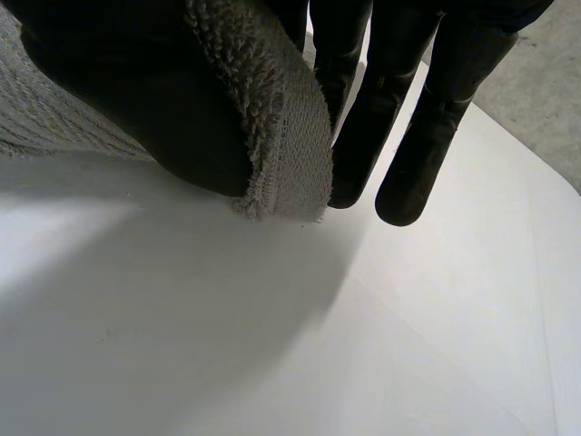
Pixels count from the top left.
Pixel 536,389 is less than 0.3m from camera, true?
yes
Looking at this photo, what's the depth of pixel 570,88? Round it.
~0.53m
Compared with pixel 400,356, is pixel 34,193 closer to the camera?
yes
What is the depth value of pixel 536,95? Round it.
~0.55m
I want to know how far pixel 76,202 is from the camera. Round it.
~0.12m
